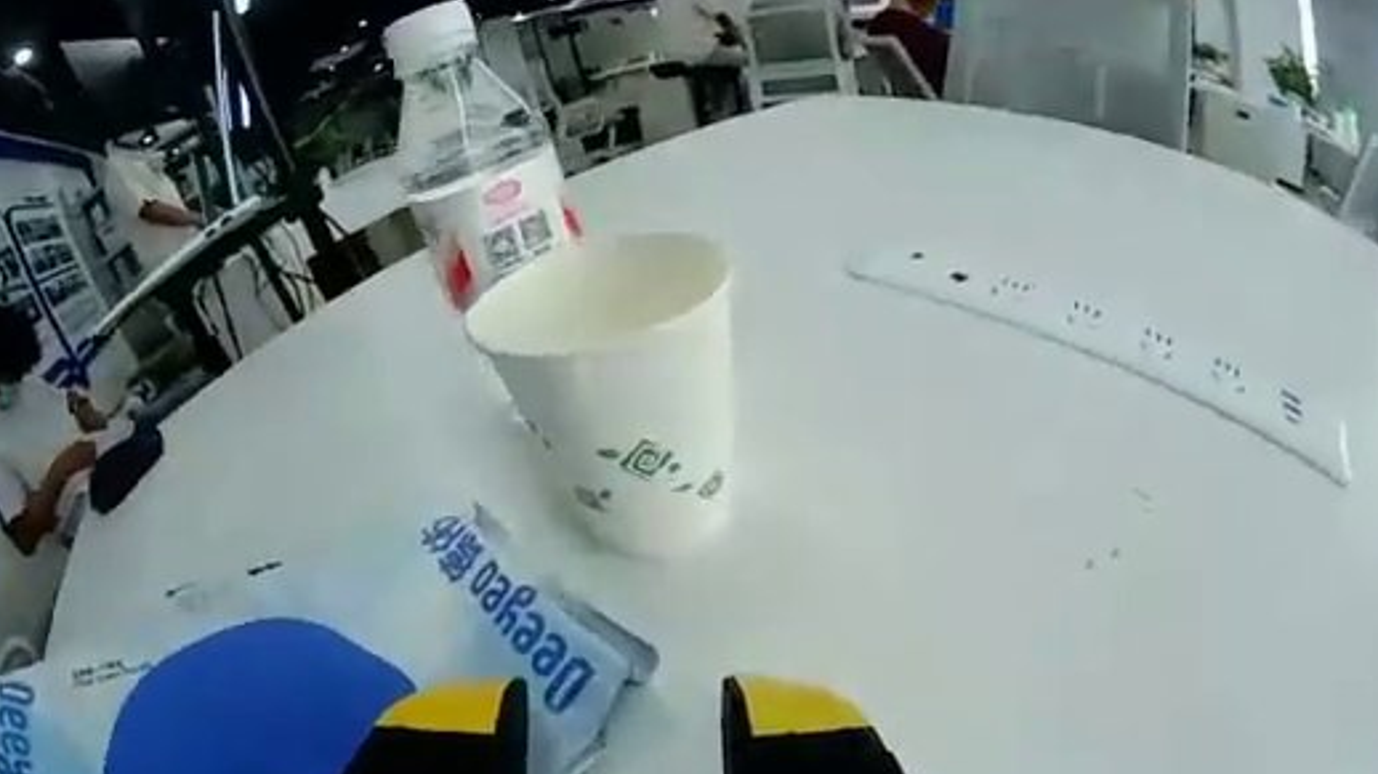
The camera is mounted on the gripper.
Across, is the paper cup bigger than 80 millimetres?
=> No
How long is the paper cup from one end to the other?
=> 98 millimetres
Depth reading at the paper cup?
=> 135 millimetres
